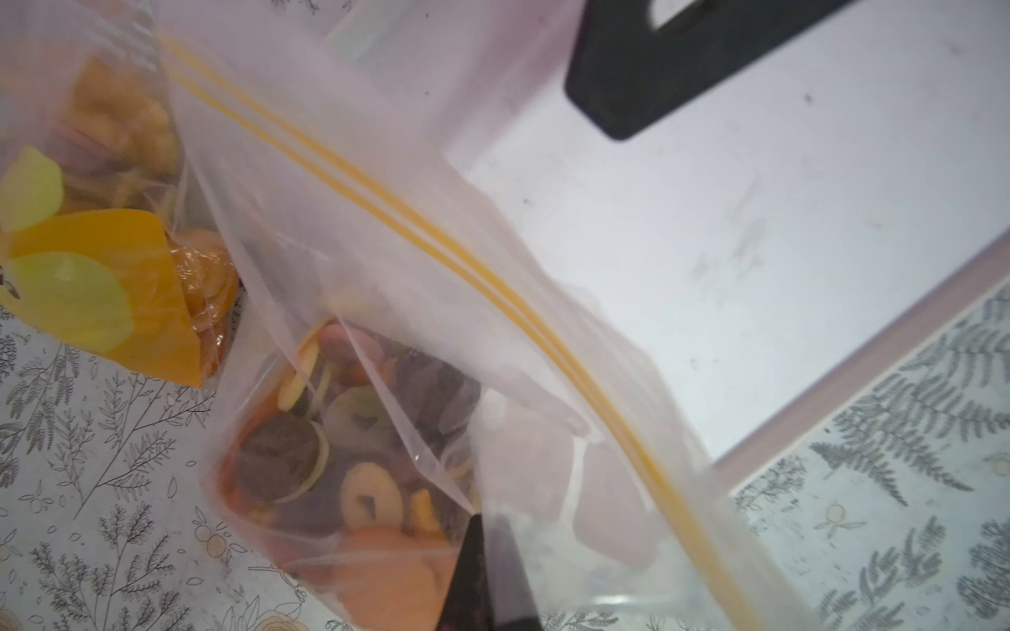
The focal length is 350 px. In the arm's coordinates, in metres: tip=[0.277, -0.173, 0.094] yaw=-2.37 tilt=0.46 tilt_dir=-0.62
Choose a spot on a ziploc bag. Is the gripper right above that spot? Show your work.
Ziploc bag: at (461, 406)
Going straight down, the gripper lands at: (507, 435)
Error right in the image ≈ -0.023 m
Error up in the image ≈ 0.014 m
Image right, in the arm's axes = (cos(yaw), sin(yaw)) = (cos(-2.37), sin(-2.37)) = (-0.717, -0.697)
Image up, in the arm's axes = (-sin(yaw), cos(yaw)) = (0.697, -0.717)
Move = error right × image right + error up × image up = -0.023 × (-0.717, -0.697) + 0.014 × (0.697, -0.717) = (0.026, 0.006) m
Goal = tip + move = (0.277, -0.173) + (0.026, 0.006) = (0.303, -0.167) m
Distance to move = √(0.026² + 0.006²) = 0.027 m
Lined up (within 0.02 m)? 0.027 ≥ 0.02, so no
